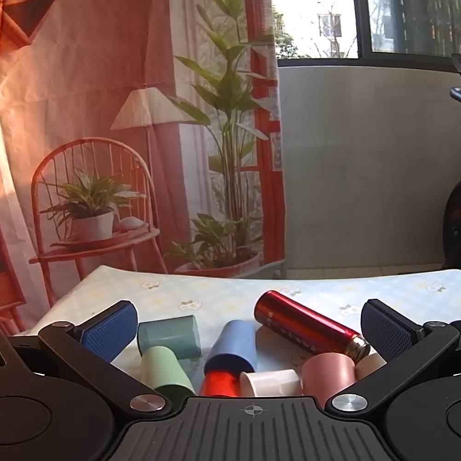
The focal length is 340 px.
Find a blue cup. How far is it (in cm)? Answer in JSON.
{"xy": [233, 354], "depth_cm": 43.0}
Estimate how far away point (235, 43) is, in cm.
110.7
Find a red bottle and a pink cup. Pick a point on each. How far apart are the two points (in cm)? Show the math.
Red bottle: pixel (317, 333), depth ≈ 49.7 cm
Pink cup: pixel (327, 374), depth ≈ 39.4 cm
Offset across the image ≈ 2.3 cm
Depth offset = 49.7 - 39.4 = 10.3 cm
Straight-line distance = √(offset across the image² + depth offset²) = √(2.3² + 10.3²) = 10.6 cm
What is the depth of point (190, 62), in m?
1.05
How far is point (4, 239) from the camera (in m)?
0.91
